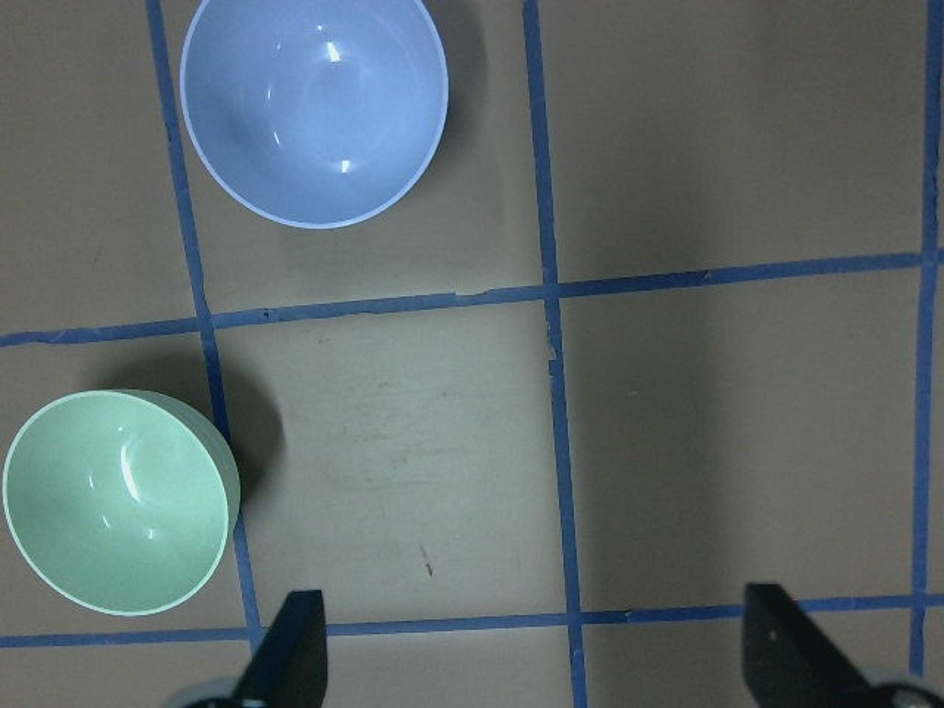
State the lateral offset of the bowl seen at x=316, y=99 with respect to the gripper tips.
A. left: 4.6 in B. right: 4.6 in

A.

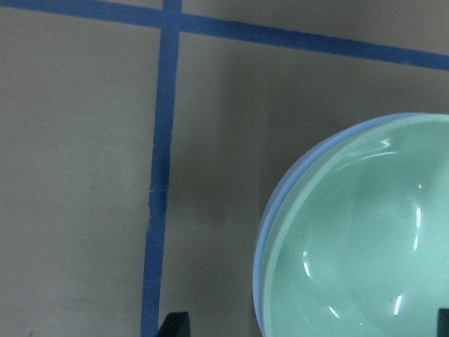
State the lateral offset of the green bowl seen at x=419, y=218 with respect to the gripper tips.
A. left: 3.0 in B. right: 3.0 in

B.

